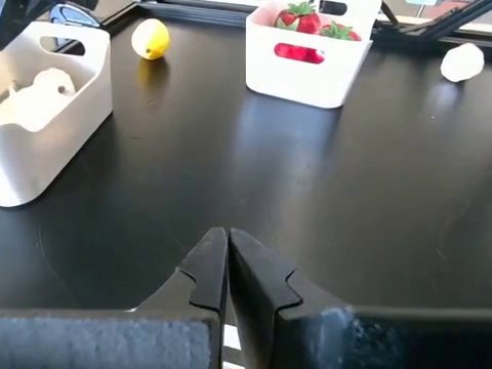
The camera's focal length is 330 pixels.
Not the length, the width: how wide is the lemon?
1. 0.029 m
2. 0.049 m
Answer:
2
